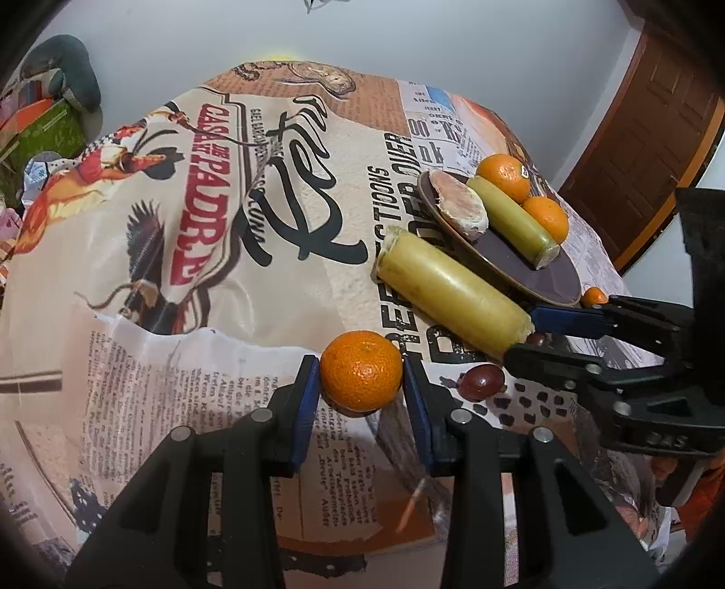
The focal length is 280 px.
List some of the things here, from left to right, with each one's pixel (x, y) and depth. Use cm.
red grape: [481, 382], 13.9 cm
dark gray plate: [558, 283], 22.6 cm

